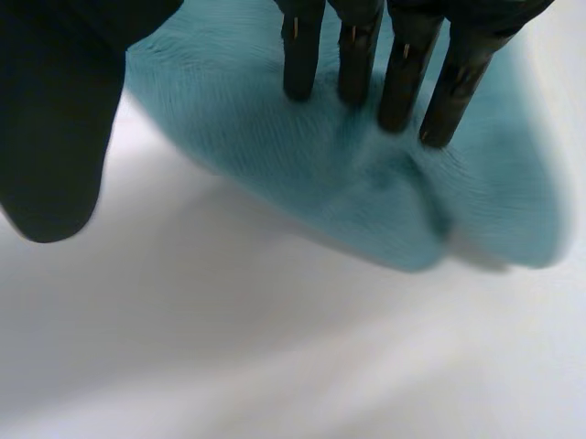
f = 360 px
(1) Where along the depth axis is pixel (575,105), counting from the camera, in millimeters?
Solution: 360
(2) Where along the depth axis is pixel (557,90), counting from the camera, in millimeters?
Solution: 353
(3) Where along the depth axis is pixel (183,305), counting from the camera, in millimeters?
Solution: 207
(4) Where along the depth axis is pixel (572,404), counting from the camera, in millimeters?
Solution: 268
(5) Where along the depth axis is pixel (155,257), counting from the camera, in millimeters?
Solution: 209
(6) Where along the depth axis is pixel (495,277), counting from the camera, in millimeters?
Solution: 269
